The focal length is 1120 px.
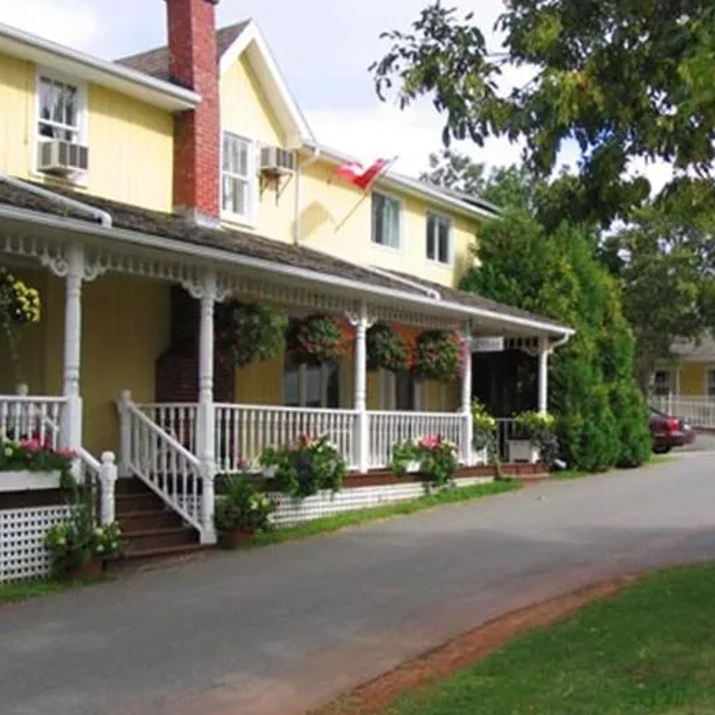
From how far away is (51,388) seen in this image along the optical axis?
14.3 m

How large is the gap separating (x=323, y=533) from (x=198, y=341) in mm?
3107

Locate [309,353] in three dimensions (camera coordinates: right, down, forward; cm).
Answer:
(-70, -6, 1647)

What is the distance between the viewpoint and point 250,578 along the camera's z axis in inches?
454

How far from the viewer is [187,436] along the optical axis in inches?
590

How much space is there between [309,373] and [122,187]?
16.4 feet

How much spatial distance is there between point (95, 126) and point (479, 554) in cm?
834

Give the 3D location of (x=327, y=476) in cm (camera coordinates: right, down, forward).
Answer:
(-41, 164, 1545)

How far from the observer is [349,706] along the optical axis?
23.2ft

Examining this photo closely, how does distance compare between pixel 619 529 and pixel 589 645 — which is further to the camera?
pixel 619 529

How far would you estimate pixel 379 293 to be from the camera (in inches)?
666

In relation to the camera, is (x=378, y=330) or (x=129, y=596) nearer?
(x=129, y=596)

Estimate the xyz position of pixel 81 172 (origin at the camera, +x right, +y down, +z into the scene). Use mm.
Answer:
(-3846, -2570, 15679)

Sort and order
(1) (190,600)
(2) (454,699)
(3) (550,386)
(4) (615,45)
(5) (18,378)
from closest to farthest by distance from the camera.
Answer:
(2) (454,699), (4) (615,45), (1) (190,600), (5) (18,378), (3) (550,386)

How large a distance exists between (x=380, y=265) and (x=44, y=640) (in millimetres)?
14915

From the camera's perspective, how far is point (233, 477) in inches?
556

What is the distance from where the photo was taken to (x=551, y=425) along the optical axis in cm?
2267

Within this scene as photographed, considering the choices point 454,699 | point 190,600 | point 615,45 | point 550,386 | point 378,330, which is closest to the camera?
point 454,699

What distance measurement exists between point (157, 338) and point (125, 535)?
4.18 metres

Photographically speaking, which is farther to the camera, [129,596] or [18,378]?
[18,378]

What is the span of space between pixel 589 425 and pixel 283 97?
9.37 m

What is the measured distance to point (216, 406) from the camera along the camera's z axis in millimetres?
14450

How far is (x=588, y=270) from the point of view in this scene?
24.9 metres
